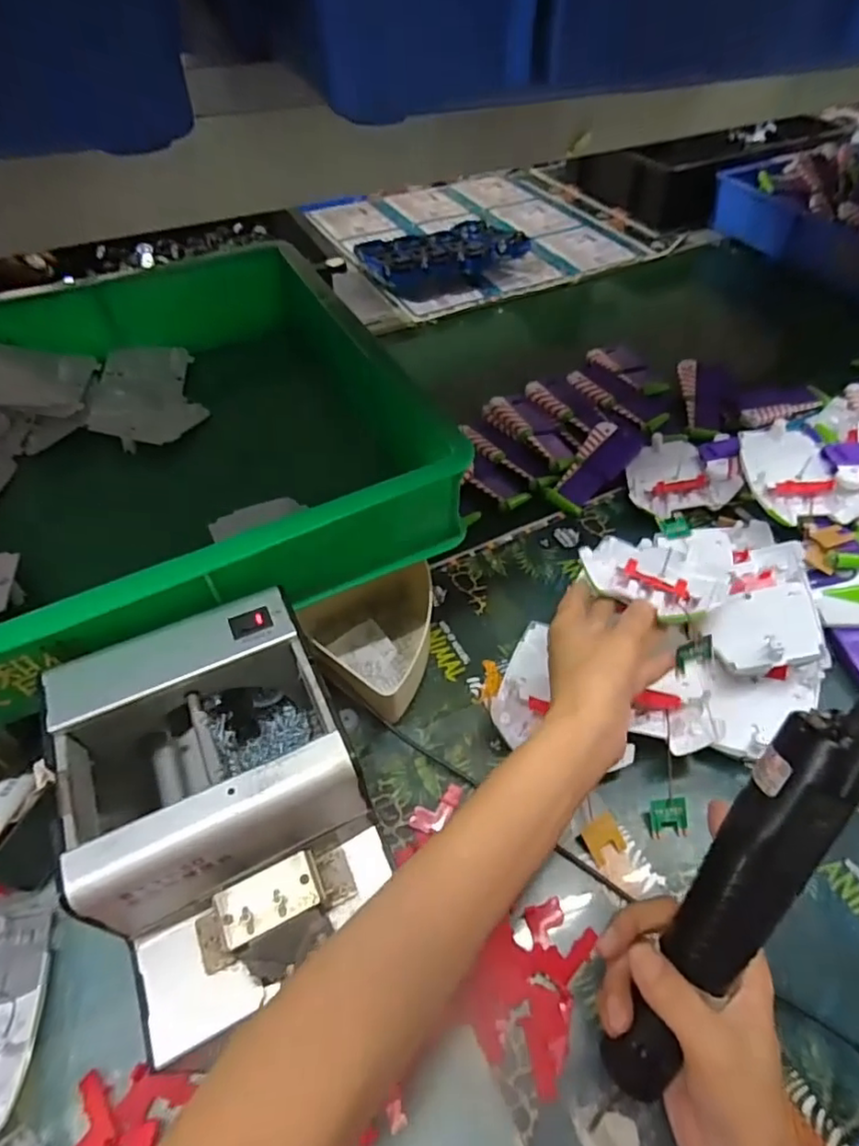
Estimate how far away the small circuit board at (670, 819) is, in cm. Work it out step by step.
Edges: (647, 816), (687, 816)
Physical size: about 2.7 cm
Size in pixels = 687 - 647 = 40 px
Focal length: about 610 px
Distance from the camera = focal length * physical size / size in pixels = 610 * 2.7 / 40 = 41.2 cm
